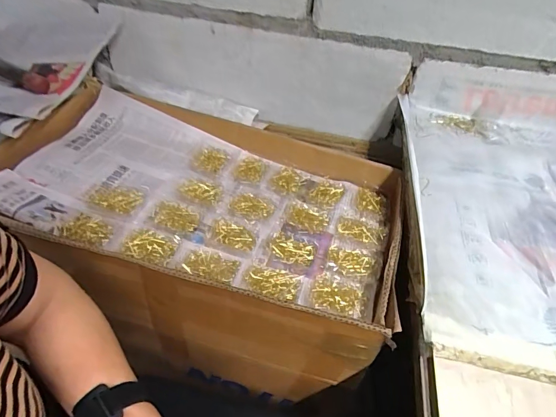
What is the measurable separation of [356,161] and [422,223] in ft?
0.614

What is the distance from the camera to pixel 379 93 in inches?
27.91

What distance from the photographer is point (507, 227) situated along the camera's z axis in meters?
0.499

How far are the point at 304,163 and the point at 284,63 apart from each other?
0.661 ft

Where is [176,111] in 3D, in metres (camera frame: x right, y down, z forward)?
(-0.179, -0.170, 0.660)

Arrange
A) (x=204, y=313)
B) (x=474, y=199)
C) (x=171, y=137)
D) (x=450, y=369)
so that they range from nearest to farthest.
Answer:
(x=450, y=369) < (x=204, y=313) < (x=474, y=199) < (x=171, y=137)

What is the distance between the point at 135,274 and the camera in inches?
17.48

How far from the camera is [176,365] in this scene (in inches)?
23.75

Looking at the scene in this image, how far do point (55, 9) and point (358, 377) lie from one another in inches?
33.19

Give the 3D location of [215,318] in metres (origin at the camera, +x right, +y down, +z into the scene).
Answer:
(-0.078, 0.137, 0.469)

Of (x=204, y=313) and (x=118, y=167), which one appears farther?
(x=118, y=167)

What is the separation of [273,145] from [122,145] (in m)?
0.255

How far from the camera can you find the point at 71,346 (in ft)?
1.075

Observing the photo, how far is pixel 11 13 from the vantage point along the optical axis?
733mm

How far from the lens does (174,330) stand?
0.517 metres

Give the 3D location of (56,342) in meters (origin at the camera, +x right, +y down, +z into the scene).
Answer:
(-0.192, 0.116, 0.325)

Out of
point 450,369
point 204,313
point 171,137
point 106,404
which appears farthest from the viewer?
point 171,137

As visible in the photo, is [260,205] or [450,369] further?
[260,205]

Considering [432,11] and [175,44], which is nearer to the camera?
[432,11]

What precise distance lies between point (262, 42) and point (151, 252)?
1.431 ft

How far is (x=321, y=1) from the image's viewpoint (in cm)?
61.0

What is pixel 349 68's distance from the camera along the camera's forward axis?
68.3cm

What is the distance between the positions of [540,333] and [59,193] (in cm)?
63.1
